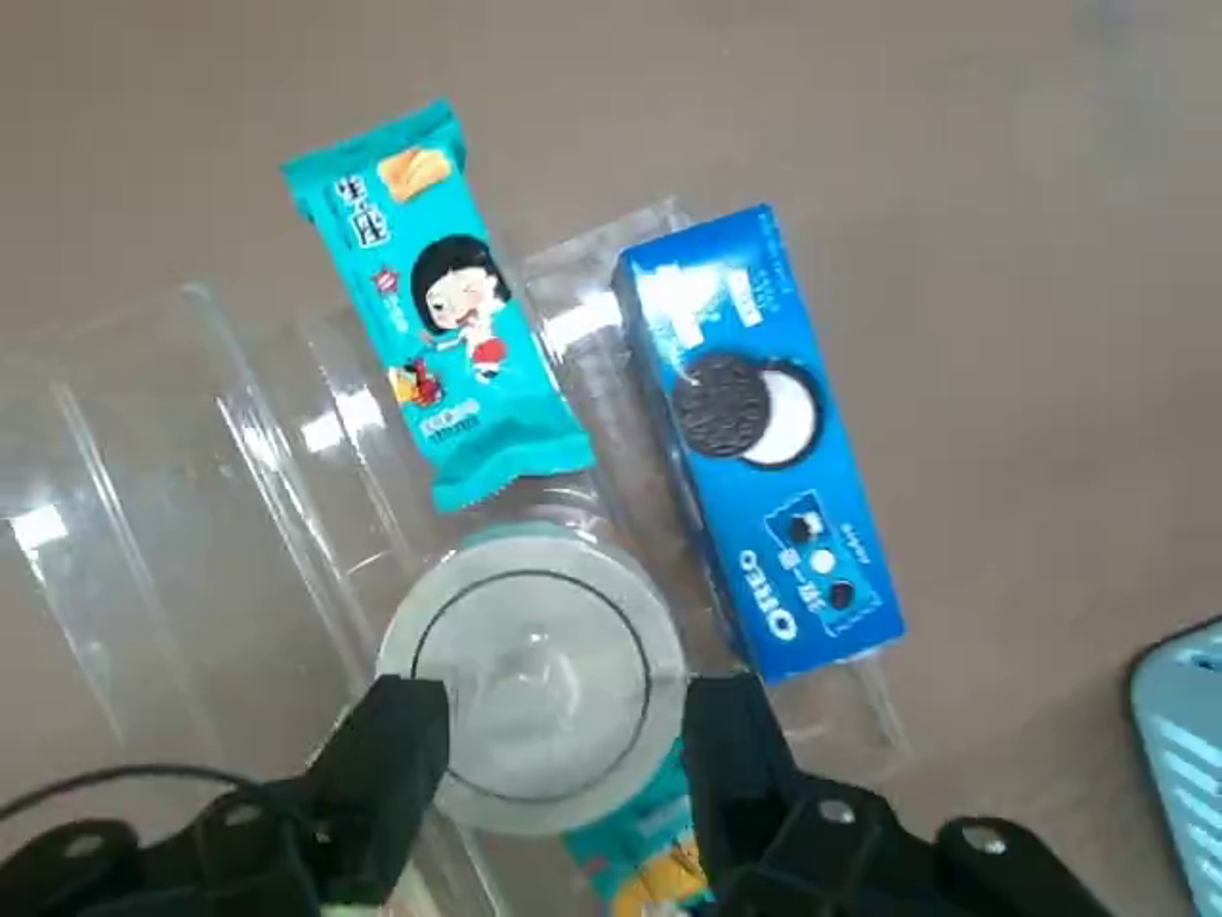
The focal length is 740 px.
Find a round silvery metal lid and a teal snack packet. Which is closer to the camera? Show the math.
Round silvery metal lid: pixel (545, 631), depth ~ 18.6 cm
Teal snack packet: pixel (384, 195), depth ~ 22.8 cm
Compare the depths: 18.6 < 22.8
Closer: round silvery metal lid
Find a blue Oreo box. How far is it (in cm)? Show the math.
Pixel: (749, 421)
Edges: (685, 231), (828, 661)
Size in pixels = sqrt((828 - 685)**2 + (661 - 231)**2) = 453 px
Real size ~ 17.3 cm
Distance from the camera = focal length * real size / size in pixels = 740 * 17.3 / 453 = 28.3 cm
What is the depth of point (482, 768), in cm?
18.7
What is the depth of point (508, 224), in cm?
35.2
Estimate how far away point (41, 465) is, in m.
0.340
